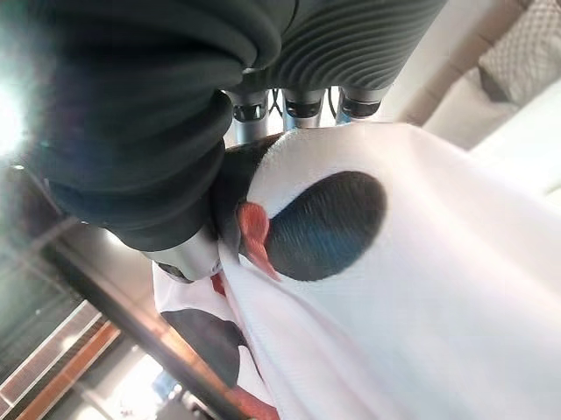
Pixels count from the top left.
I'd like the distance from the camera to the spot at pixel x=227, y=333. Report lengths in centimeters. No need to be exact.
11
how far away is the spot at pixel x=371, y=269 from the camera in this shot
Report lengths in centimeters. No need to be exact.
9
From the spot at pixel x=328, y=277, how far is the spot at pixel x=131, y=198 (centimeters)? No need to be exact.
6
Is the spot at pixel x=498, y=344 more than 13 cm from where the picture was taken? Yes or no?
No
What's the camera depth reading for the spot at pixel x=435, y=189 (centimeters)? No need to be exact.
7
